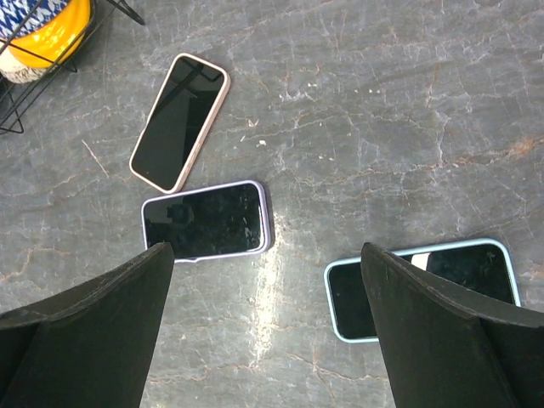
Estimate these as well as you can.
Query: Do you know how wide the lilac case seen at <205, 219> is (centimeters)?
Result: Approximately 7.6 centimeters.
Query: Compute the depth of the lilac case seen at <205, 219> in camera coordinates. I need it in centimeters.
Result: Approximately 35.7 centimeters.
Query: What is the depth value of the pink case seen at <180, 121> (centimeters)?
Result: Approximately 37.2 centimeters.
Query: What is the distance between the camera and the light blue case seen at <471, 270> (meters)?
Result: Approximately 0.271 meters.
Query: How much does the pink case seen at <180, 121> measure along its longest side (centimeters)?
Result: Approximately 15.1 centimeters.
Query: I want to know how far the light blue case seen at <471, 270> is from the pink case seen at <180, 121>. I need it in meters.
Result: Approximately 0.320 meters.
